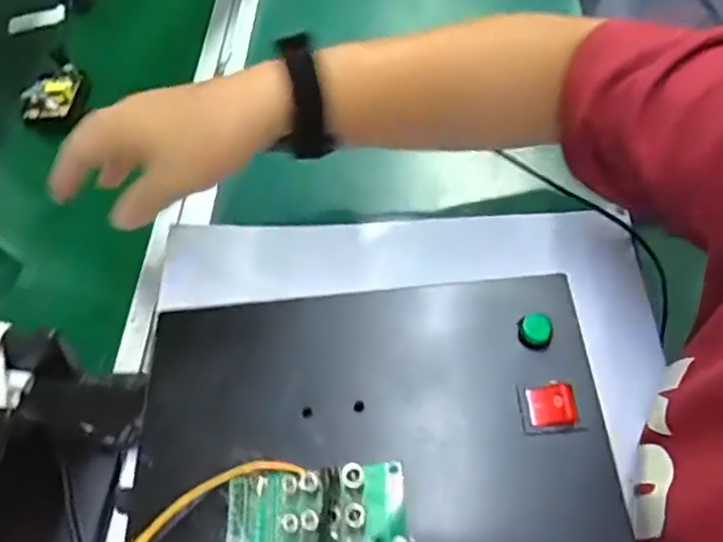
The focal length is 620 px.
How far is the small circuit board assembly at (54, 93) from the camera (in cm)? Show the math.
Opposite edges: (20, 94), (87, 94)
Actual span ~ 5.5 cm
Apparent span = 87 - 20 = 67 px
Distance = focal length * actual span / apparent span = 620 * 5.5 / 67 = 50.9 cm
